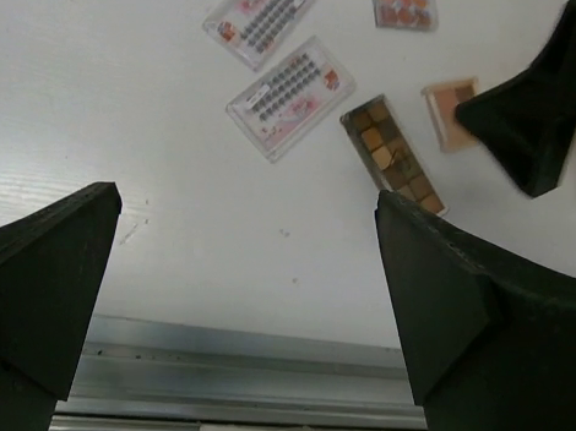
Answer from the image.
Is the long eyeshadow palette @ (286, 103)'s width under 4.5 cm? No.
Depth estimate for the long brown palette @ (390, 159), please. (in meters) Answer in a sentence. The distance between the lens and the long brown palette @ (390, 159) is 0.46 m.
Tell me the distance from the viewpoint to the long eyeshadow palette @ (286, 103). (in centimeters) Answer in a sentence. The long eyeshadow palette @ (286, 103) has a depth from the camera of 44 cm.
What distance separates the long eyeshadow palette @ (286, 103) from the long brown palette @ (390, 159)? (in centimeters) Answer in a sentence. In the real scene, the long eyeshadow palette @ (286, 103) and the long brown palette @ (390, 159) are separated by 11 cm, point to point.
